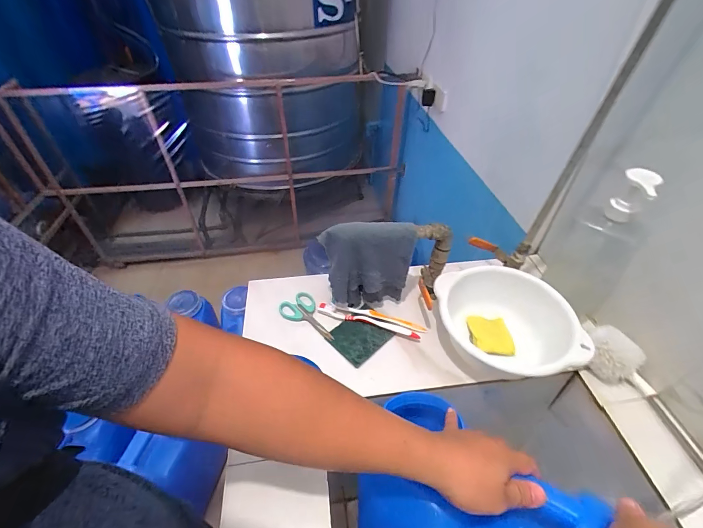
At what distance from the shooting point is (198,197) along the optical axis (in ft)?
6.456

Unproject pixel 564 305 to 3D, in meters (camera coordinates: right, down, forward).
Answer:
(0.329, 0.065, 0.517)

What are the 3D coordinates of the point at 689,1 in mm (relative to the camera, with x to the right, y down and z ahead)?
(350, -272, 347)

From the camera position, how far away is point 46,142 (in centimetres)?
164.2

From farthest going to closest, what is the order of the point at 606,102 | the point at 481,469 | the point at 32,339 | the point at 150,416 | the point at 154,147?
the point at 154,147 → the point at 606,102 → the point at 481,469 → the point at 150,416 → the point at 32,339

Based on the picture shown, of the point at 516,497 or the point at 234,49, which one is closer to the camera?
the point at 516,497

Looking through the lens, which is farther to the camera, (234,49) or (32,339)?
(234,49)

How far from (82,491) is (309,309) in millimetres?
386

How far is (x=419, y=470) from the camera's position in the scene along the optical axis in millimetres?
313

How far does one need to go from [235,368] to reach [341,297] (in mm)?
299

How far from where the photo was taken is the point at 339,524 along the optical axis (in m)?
0.727

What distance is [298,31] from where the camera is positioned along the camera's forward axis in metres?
1.515

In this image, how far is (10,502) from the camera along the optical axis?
221 mm

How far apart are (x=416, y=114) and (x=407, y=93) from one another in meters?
0.188

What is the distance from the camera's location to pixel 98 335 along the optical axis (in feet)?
0.741

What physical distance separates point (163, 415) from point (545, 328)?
0.538 metres

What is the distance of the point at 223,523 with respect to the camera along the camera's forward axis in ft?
1.291

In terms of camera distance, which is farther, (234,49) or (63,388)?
(234,49)

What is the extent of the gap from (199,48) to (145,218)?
1.008m

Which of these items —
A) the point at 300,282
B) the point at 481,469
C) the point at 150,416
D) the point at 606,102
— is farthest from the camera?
the point at 300,282

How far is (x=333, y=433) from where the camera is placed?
0.296m

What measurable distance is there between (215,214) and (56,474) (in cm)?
190.4

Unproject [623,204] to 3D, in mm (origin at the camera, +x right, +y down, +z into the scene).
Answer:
(360, -78, 443)
